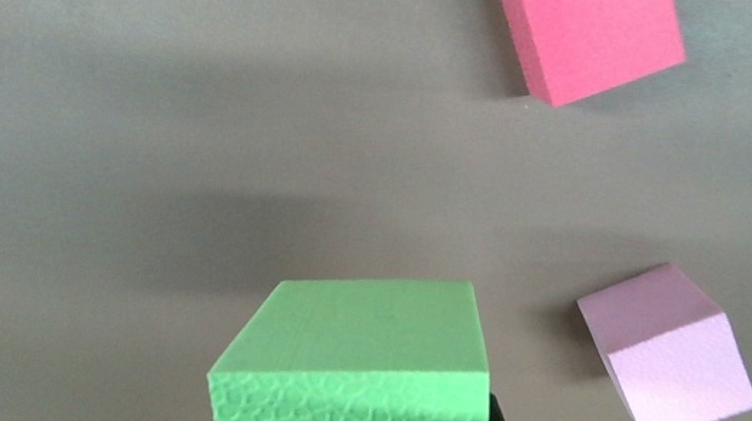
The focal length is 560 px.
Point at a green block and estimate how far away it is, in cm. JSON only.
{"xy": [350, 388], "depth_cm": 12.0}
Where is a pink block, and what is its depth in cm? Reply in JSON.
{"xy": [592, 14], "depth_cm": 23.4}
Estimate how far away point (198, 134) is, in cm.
32.3
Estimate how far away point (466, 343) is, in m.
0.133
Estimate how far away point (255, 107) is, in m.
0.316
